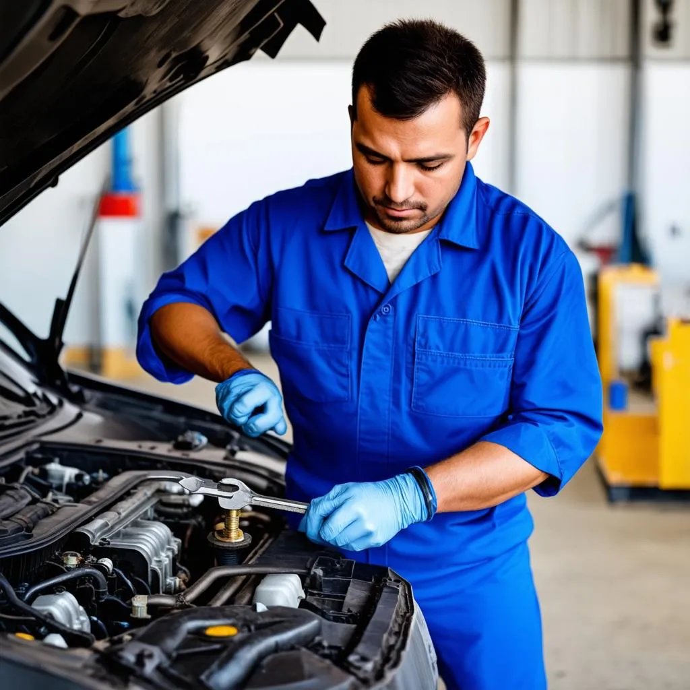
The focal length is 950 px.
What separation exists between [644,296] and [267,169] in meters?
3.68

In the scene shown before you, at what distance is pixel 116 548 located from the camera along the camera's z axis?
1.62 meters

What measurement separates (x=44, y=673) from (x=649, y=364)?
239 inches

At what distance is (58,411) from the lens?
7.85 ft

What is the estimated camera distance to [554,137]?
26.1ft

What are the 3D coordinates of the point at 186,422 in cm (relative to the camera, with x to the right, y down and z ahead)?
(-42, 20, 249)

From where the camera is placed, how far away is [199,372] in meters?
2.00

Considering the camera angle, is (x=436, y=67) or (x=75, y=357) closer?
(x=436, y=67)

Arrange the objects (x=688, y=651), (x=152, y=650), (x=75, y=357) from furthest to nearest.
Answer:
(x=75, y=357) → (x=688, y=651) → (x=152, y=650)

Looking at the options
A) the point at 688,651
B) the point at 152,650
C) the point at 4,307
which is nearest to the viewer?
the point at 152,650

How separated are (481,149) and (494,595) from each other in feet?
21.7

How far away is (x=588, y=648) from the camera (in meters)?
3.18

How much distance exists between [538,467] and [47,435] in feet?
3.80

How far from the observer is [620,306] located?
5.64 m

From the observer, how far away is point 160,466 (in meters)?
2.11

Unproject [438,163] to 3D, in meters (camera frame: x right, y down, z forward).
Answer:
(0.17, -0.32, 1.67)

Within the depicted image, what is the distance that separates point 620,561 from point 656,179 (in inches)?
189

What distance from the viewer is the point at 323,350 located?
1.85 meters

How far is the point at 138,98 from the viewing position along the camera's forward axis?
1799 millimetres

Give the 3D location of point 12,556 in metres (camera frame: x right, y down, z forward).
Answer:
(-0.54, 0.34, 1.53)

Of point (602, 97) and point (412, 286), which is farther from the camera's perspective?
point (602, 97)

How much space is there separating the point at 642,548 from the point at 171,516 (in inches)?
104
